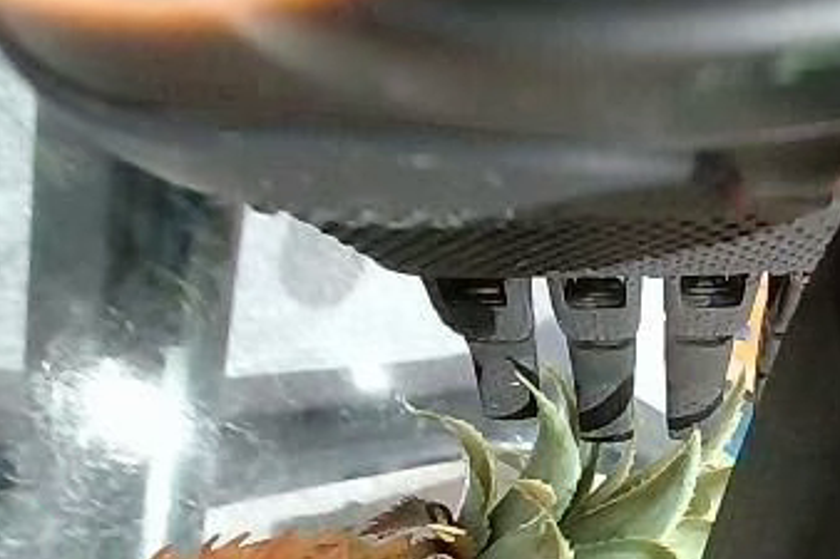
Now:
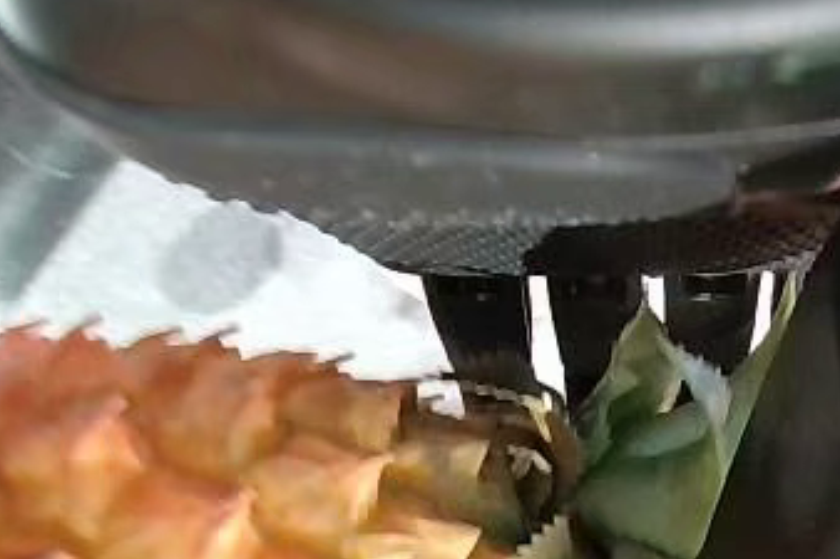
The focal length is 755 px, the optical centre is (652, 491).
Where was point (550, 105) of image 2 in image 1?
on the gripper
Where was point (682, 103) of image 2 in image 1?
on the gripper
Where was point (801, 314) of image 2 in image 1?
on the gripper
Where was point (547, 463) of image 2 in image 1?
moved
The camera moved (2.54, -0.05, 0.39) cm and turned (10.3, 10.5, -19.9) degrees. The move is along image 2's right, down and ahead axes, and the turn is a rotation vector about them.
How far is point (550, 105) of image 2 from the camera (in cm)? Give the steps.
Match in image 1: it moves with the camera, so can't triangulate
Depth ≈ 4.9 cm
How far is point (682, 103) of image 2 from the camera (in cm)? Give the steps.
Match in image 1: it moves with the camera, so can't triangulate
Depth ≈ 4.9 cm
